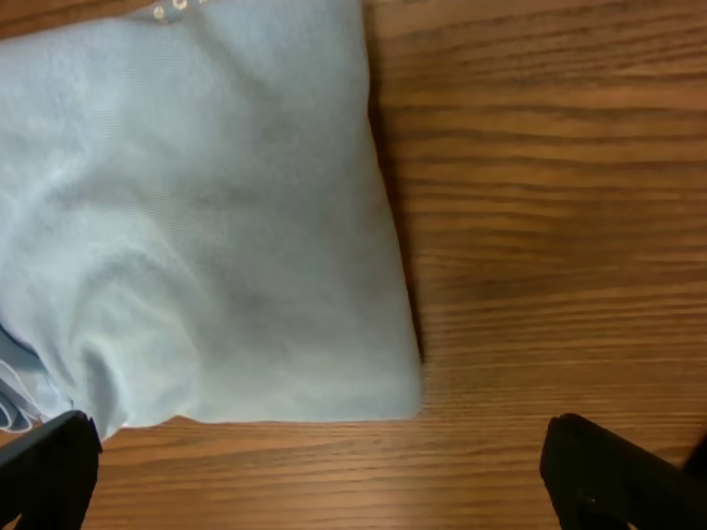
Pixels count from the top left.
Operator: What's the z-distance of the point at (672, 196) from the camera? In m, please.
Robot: around 0.175 m
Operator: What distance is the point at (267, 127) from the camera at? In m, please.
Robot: around 0.169 m
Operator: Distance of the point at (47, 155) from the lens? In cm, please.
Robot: around 17.5 cm
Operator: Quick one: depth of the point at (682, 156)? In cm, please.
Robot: around 16.9 cm
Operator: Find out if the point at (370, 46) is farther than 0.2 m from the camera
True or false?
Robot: false
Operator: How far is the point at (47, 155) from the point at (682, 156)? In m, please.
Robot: around 0.229 m
